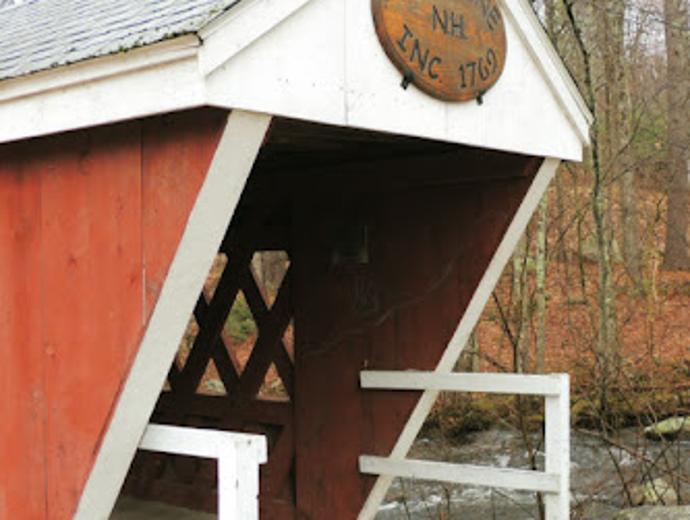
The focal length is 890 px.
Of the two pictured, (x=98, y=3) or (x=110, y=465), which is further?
(x=98, y=3)

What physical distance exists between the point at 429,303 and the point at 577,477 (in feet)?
15.9

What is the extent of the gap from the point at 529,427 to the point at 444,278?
602 centimetres

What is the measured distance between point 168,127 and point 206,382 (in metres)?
9.81

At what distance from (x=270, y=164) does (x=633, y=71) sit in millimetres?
11611

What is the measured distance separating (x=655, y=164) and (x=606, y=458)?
8677 millimetres

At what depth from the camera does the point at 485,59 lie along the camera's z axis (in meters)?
3.60

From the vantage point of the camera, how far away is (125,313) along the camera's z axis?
302cm

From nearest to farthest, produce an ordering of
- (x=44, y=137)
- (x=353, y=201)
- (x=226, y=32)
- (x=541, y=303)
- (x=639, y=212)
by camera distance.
1. (x=226, y=32)
2. (x=44, y=137)
3. (x=353, y=201)
4. (x=541, y=303)
5. (x=639, y=212)

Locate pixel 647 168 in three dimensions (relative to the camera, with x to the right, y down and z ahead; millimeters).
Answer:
(5728, -1733, 16464)

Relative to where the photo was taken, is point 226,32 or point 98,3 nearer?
point 226,32

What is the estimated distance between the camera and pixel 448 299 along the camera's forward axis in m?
4.50

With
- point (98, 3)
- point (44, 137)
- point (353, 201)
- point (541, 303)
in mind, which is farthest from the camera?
point (541, 303)

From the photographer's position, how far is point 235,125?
2.76 m

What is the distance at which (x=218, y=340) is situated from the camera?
5676 millimetres

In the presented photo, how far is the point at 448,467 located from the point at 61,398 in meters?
1.98

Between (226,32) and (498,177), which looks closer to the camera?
(226,32)

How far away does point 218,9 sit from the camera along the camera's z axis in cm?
270

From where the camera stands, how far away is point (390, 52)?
127 inches

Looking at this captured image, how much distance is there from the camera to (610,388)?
10083mm

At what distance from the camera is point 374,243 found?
4.85m

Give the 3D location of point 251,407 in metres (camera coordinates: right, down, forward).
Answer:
(-0.55, 0.88, 5.39)

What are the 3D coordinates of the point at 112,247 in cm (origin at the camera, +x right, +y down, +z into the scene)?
(-77, -4, 310)
